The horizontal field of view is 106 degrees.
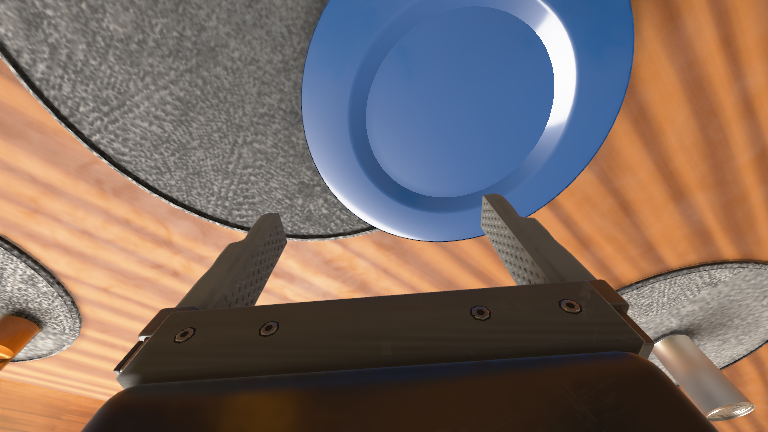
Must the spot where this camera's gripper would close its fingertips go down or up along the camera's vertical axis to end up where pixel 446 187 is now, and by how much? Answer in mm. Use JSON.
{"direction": "up", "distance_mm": 35}

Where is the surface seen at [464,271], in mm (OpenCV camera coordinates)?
(121, 83, 438)

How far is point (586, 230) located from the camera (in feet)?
1.314

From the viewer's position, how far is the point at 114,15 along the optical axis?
23.7 cm

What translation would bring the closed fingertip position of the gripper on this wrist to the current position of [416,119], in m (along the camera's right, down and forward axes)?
(0.033, -0.097, 0.123)

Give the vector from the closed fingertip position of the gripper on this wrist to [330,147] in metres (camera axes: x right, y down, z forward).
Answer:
(-0.051, -0.070, 0.125)

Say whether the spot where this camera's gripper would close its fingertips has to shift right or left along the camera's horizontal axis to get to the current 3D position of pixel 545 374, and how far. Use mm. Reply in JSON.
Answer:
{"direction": "right", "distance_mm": 31}

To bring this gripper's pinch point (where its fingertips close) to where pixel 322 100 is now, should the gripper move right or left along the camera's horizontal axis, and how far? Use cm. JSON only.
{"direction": "left", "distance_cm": 5.4}

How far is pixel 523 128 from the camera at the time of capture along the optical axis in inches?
11.73

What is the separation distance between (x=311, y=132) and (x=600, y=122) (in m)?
0.280

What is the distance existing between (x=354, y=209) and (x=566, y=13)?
25.6 centimetres

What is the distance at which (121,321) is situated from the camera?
47.2 centimetres

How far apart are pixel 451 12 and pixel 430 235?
227 millimetres

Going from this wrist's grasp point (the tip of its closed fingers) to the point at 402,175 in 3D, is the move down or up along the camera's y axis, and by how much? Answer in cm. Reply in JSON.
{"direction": "up", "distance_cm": 4.7}

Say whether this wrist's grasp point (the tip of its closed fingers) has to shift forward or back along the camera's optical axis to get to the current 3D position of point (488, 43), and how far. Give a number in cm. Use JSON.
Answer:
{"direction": "forward", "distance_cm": 8.7}

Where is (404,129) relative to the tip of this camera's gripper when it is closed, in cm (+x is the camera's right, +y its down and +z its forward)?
(2.2, -8.9, 12.9)

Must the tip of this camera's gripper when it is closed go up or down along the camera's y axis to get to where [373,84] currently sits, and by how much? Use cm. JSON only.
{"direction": "up", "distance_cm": 12.1}

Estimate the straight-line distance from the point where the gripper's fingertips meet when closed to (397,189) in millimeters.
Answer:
170

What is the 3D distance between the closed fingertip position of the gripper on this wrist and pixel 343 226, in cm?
21.6

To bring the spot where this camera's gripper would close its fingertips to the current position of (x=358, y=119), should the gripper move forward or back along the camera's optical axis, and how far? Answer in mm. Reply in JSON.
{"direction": "forward", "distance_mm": 116}
